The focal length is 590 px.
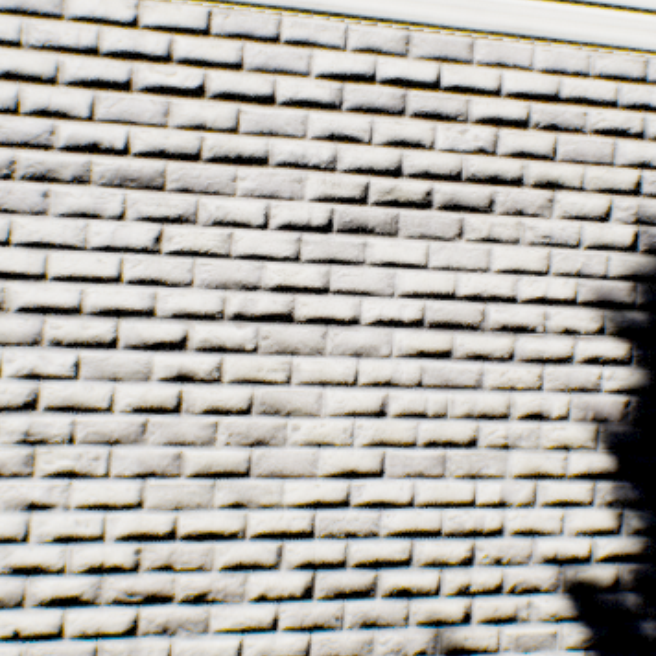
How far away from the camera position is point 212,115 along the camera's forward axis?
6.93 ft

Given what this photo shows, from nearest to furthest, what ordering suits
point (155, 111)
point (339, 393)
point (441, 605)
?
point (155, 111) < point (339, 393) < point (441, 605)

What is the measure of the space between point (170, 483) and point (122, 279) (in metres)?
0.77

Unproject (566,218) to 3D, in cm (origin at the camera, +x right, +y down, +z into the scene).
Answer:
(97, -46, 233)

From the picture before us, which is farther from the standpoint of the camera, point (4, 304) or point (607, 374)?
point (607, 374)

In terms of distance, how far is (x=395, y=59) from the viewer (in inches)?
85.0

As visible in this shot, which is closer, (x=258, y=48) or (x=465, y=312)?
(x=258, y=48)

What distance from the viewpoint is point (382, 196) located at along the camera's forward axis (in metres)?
2.23

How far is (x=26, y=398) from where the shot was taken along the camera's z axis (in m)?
2.19

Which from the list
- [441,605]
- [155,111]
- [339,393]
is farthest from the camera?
[441,605]

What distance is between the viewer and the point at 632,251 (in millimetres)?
2388

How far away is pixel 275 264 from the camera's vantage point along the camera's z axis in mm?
2224

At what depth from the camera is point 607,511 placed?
2537 millimetres

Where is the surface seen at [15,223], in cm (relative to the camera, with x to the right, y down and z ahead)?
(-111, -38, 209)

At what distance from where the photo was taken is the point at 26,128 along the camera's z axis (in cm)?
205

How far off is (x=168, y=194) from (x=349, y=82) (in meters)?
0.80

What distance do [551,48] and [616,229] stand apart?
2.58 feet

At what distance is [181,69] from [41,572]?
74.2 inches

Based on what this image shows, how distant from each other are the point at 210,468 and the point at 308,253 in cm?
88

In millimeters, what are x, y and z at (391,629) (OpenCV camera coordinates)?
(253, 1148, 2493)

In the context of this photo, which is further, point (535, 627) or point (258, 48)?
point (535, 627)

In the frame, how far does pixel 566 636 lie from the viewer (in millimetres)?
2591

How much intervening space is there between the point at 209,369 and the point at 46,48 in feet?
4.25
